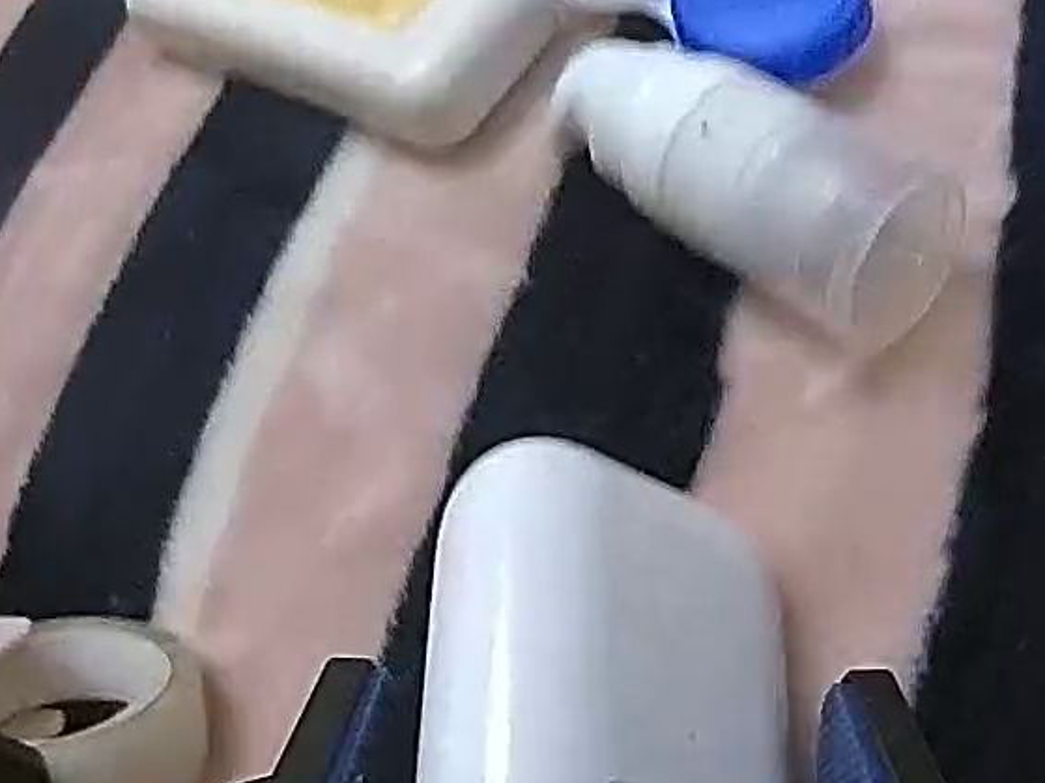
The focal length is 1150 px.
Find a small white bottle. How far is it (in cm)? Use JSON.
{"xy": [735, 161], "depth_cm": 13.8}
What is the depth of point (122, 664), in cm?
13.9
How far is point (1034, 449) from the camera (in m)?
0.132
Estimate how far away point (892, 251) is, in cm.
13.3
